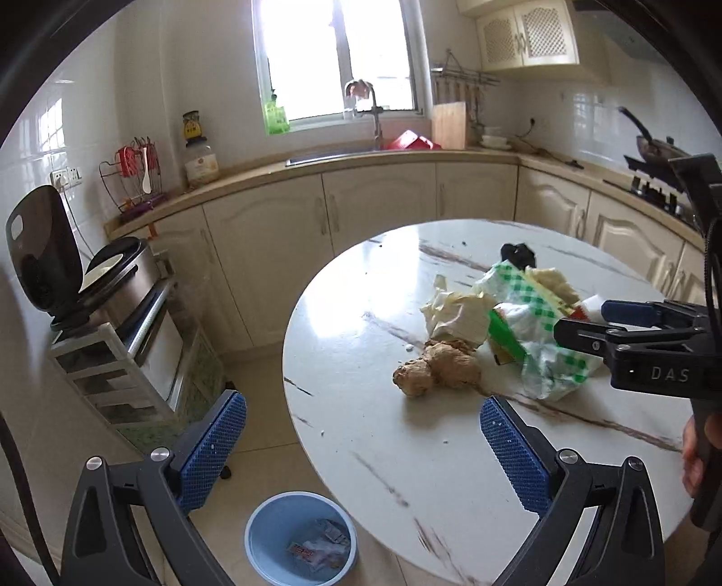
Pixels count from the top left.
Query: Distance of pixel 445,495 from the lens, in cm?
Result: about 16.6 cm
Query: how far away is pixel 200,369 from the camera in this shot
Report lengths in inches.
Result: about 39.2 in
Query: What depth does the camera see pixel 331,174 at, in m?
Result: about 1.009 m
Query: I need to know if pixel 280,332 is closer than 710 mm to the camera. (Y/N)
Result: N
